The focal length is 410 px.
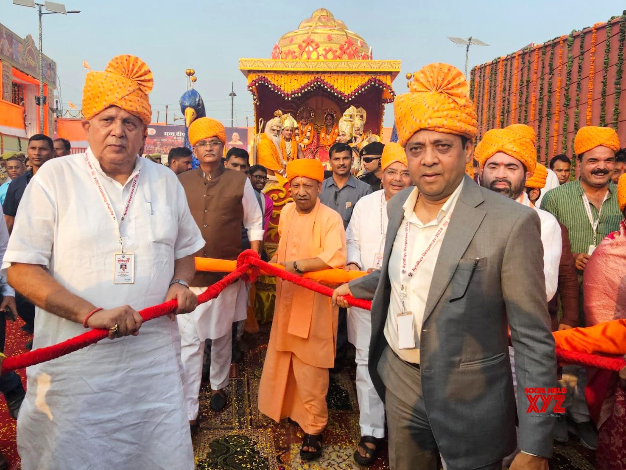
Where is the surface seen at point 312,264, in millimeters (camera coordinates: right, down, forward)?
(-4, 207, 2928)

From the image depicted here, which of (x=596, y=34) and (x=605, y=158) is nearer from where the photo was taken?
(x=605, y=158)

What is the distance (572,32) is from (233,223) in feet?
25.3

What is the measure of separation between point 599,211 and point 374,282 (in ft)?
8.38

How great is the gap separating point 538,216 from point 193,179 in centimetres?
287

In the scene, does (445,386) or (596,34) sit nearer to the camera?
(445,386)

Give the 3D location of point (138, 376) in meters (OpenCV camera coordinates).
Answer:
(-0.79, 0.64, 1.86)

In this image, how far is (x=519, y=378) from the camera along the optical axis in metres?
1.41

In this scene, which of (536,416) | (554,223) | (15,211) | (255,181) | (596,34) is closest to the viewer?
(536,416)

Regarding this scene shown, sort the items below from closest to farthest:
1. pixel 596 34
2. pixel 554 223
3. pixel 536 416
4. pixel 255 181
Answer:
pixel 536 416, pixel 554 223, pixel 255 181, pixel 596 34

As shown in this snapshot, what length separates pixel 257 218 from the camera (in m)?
3.85

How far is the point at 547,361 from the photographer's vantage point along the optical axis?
1379 millimetres

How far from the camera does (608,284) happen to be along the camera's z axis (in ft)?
8.56

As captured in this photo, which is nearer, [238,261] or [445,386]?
[445,386]

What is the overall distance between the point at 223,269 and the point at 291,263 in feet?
2.21

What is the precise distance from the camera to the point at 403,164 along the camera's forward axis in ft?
10.7

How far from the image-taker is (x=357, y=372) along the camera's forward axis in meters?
3.07

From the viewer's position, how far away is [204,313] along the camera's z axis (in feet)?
11.2

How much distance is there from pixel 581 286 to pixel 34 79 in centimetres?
3282

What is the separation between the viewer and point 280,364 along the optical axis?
318cm

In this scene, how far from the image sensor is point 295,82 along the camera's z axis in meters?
12.8

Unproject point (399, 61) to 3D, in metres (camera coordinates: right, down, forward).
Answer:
(2.64, -5.26, 12.60)

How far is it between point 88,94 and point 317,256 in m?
1.75
